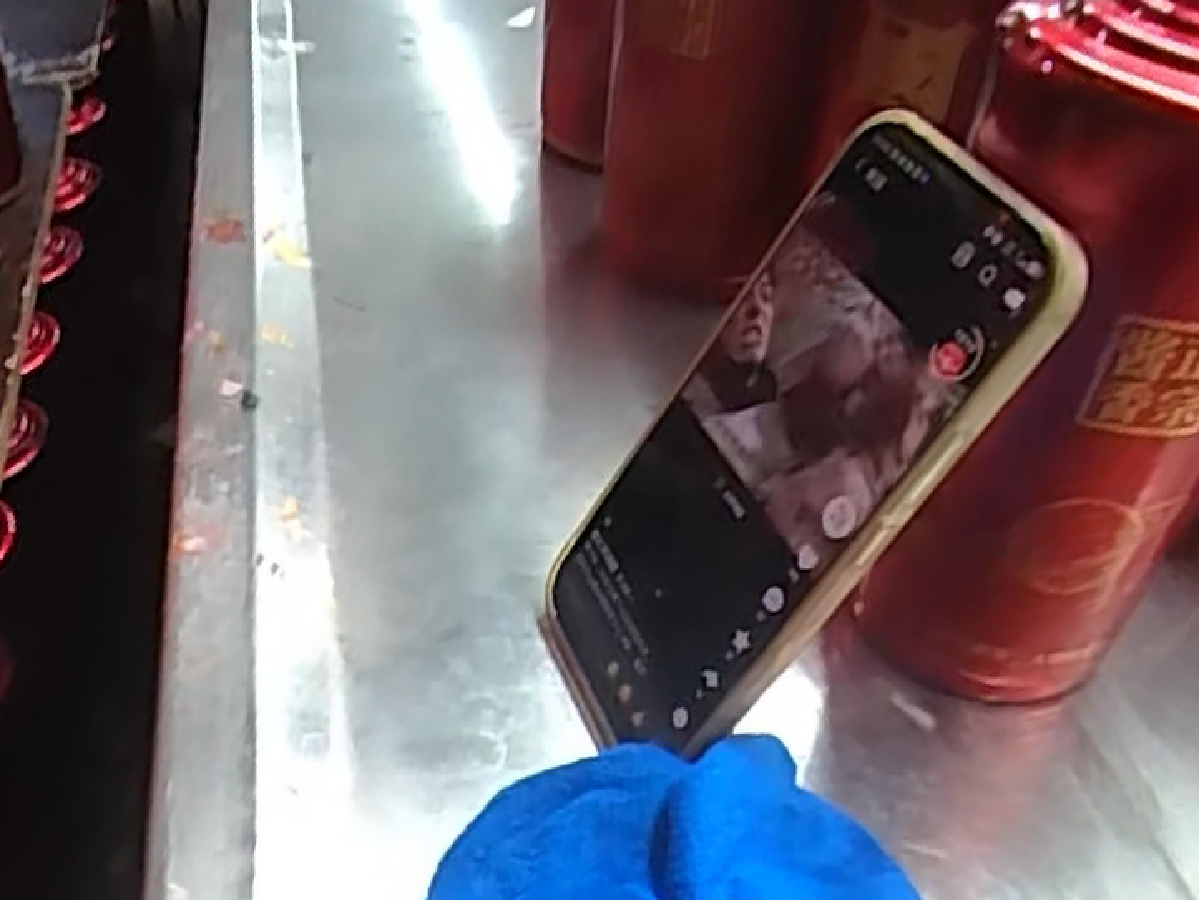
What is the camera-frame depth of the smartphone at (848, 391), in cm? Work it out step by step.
Edge pixels: (1004, 181), (582, 719)
Physical size parallel to the image plane: about 16.2 cm
Apparent size = sqrt((1004 - 582)^2 + (719 - 181)^2) = 684 px
Focal length: about 1240 px
Distance = focal length * physical size / apparent size = 1240 * 16.2 / 684 = 29.4 cm
